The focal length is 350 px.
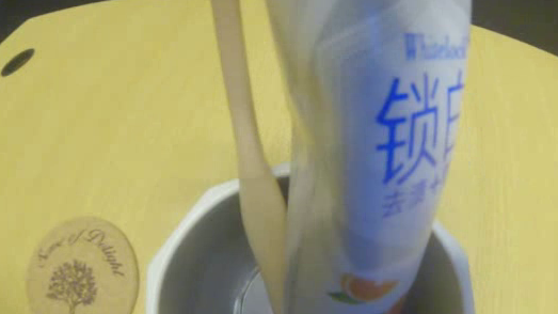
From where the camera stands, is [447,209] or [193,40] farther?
[193,40]

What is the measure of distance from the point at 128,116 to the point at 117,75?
0.07 m

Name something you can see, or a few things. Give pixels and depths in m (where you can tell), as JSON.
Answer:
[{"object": "toothpaste tube", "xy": [379, 157]}, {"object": "pale toothbrush", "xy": [235, 82]}, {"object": "round cork coaster", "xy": [82, 282], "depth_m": 0.180}]

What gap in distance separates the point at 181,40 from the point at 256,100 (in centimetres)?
13.2

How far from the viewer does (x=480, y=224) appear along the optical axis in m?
0.19

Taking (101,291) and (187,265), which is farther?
(101,291)

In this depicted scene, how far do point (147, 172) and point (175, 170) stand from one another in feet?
0.07

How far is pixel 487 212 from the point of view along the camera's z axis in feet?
0.64

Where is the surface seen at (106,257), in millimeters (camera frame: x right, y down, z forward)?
(-112, 65, 190)

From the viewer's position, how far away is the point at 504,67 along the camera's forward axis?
0.944 feet

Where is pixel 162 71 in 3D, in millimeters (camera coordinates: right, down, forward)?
(-105, -93, 293)

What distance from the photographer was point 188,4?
1.215 ft

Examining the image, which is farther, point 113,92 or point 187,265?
point 113,92

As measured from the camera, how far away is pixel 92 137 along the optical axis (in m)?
0.25

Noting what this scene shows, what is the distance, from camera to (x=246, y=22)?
0.34 metres

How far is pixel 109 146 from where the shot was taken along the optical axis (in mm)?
245

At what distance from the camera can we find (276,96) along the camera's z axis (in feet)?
0.87

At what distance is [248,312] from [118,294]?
9.9 cm
